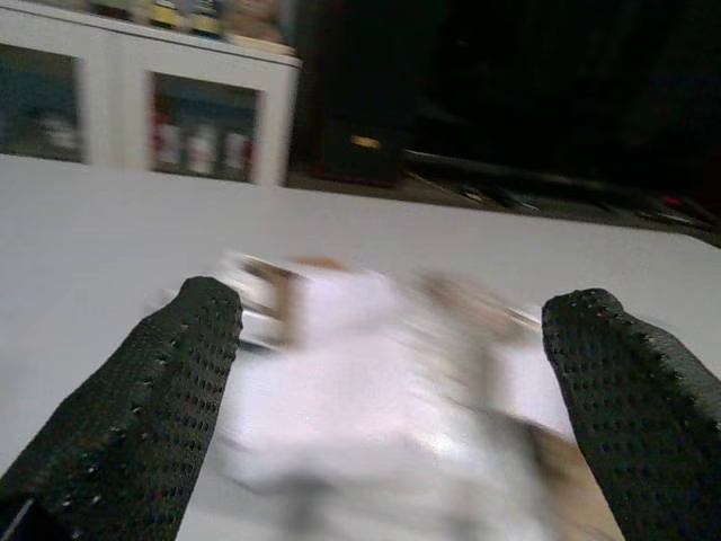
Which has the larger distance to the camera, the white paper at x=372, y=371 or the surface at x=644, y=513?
white paper at x=372, y=371
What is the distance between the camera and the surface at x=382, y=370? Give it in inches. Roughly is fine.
9
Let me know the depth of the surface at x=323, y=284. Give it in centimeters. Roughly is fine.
34
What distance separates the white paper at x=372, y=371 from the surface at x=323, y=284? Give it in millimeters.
110
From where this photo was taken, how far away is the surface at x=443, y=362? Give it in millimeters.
281
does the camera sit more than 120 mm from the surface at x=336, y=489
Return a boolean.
true
